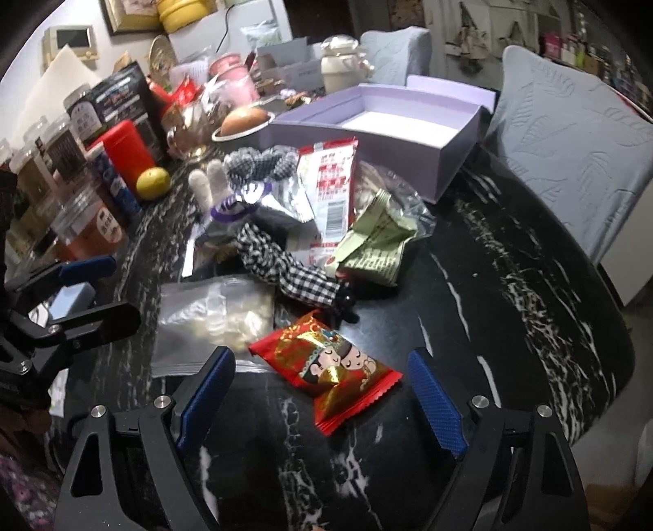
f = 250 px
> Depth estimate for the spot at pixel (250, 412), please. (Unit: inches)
5.3 inches
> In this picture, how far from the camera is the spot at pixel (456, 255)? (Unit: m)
0.176 metres
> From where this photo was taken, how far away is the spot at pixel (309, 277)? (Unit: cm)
15.6 centimetres
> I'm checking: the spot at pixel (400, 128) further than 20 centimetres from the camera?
yep
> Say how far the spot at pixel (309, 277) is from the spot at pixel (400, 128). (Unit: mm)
310 millimetres
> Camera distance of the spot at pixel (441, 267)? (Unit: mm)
172 millimetres
